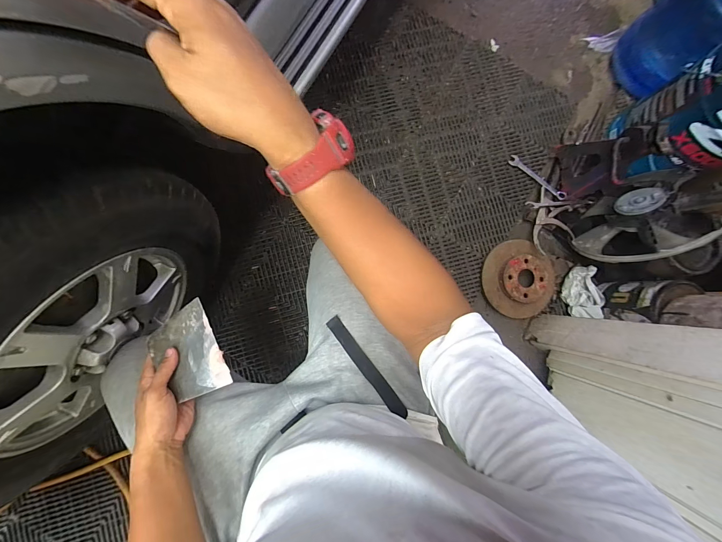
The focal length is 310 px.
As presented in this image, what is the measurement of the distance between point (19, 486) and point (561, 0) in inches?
70.48

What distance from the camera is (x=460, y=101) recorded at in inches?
37.42

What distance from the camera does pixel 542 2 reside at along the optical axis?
100.3 cm

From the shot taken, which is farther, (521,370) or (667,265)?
(667,265)

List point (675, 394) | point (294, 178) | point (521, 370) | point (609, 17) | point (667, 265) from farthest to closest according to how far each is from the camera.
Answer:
point (609, 17), point (667, 265), point (675, 394), point (521, 370), point (294, 178)

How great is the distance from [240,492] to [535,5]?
1.515 m

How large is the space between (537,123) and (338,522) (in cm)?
111.8

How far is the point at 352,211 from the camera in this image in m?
0.262

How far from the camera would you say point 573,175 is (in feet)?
3.150

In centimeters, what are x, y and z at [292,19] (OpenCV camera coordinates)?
(-11.9, -43.4, 53.3)

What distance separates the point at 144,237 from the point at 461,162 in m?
0.836

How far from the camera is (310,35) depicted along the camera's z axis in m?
0.647

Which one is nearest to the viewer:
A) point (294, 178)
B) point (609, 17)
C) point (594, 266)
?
point (294, 178)

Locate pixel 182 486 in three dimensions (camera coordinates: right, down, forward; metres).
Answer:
(-0.240, 0.289, 0.414)

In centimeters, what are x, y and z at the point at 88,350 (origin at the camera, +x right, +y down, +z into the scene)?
(-44.5, 12.9, 50.4)

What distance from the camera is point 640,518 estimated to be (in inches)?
7.15

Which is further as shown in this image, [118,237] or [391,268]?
[118,237]

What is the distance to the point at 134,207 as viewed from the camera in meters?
0.441

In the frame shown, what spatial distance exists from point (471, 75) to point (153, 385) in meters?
1.118

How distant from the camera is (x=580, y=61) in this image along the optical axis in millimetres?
992

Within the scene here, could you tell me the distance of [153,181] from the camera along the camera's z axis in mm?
461

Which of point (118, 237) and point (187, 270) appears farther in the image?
point (187, 270)

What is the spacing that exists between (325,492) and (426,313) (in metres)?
0.234
